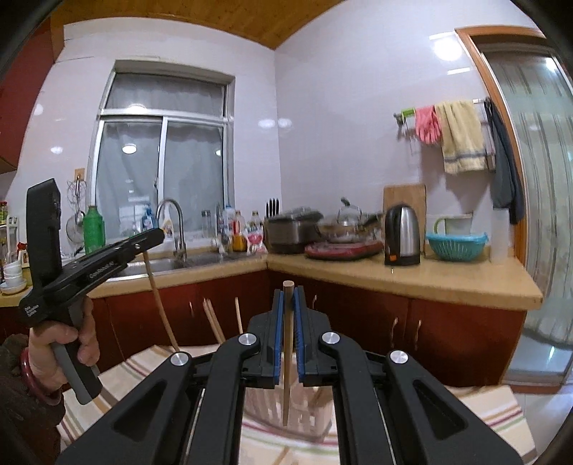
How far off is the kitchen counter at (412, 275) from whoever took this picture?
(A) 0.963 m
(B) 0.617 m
B
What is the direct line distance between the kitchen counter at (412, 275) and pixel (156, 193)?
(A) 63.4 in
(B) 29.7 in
A
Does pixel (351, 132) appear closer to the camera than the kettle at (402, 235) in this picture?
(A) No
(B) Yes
A
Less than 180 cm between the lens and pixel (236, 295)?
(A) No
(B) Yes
B
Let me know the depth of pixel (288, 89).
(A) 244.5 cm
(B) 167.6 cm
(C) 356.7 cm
B
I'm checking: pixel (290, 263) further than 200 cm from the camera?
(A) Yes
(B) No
B
